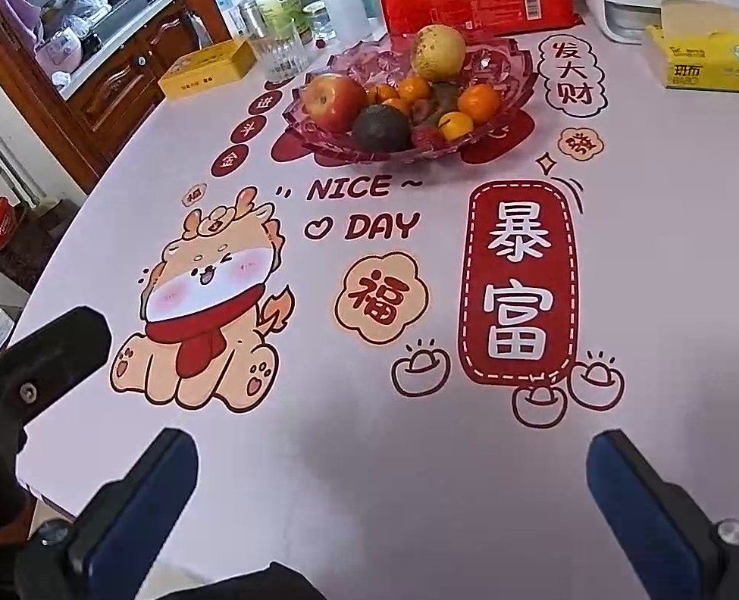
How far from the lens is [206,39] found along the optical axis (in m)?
1.79

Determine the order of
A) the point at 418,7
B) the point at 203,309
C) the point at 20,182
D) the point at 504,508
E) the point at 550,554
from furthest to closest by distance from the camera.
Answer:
the point at 20,182, the point at 418,7, the point at 203,309, the point at 504,508, the point at 550,554

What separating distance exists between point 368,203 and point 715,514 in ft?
1.36

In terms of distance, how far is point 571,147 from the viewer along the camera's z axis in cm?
43.3

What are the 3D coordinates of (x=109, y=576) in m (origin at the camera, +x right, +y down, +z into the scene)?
(-0.053, 0.055, 0.070)

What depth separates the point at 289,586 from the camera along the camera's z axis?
0.19 meters

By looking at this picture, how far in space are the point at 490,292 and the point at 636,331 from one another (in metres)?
0.12

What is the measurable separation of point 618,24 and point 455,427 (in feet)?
1.92

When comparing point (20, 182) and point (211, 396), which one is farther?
point (20, 182)

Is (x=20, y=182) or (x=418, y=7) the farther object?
(x=20, y=182)

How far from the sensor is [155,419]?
0.39 meters

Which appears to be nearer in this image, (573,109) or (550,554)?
(550,554)

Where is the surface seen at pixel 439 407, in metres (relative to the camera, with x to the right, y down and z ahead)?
(0.050, 0.078, 0.328)

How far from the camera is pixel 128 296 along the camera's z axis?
0.50 m

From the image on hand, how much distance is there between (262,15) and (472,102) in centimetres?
50.9

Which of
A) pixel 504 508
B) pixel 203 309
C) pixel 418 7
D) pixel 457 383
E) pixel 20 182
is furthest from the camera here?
pixel 20 182

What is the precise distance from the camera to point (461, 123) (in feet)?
1.39

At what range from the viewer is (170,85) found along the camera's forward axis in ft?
2.50

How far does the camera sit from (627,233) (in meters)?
0.36

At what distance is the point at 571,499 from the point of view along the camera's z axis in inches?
10.39

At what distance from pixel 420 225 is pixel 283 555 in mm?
307

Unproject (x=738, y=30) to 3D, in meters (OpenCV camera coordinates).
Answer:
(0.464, -0.346, 0.372)

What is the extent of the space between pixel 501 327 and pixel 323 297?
15.9cm
